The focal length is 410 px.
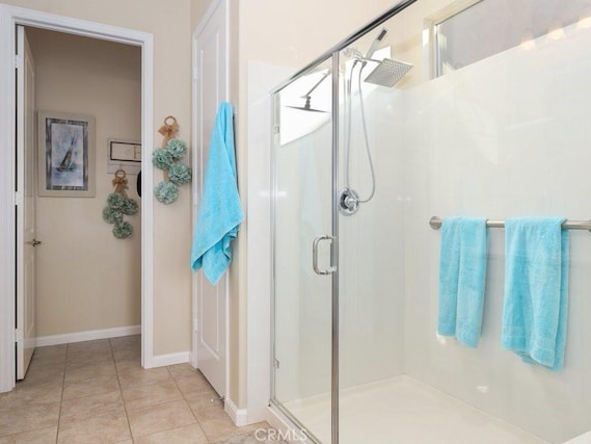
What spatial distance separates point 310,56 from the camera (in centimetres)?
236

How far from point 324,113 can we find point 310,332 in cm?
108

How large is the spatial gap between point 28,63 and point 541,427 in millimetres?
3752

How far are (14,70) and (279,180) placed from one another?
6.21ft

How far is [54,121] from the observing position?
355cm

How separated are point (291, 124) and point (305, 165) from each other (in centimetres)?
25

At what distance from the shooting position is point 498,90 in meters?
1.65

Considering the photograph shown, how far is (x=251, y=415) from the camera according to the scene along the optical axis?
2.20m

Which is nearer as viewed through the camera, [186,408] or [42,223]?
[186,408]

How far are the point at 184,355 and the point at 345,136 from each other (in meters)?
2.16

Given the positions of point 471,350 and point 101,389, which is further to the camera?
point 101,389

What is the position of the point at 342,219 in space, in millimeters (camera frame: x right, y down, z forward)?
(216, -9, 1884)

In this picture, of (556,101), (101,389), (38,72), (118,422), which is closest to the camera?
(556,101)

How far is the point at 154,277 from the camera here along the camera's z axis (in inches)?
120

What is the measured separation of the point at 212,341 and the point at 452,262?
1621 mm

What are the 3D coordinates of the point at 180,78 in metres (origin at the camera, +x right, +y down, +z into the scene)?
(-0.87, -1.08, 3.12)

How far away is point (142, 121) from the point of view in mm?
3023

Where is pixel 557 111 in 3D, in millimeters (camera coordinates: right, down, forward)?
(982, -413, 1513)

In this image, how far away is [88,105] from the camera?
12.1 feet

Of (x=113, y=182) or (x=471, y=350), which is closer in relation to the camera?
(x=471, y=350)

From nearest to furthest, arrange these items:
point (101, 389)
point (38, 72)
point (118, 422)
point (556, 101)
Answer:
point (556, 101) < point (118, 422) < point (101, 389) < point (38, 72)

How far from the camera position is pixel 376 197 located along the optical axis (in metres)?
1.95

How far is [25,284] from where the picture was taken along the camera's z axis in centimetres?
287
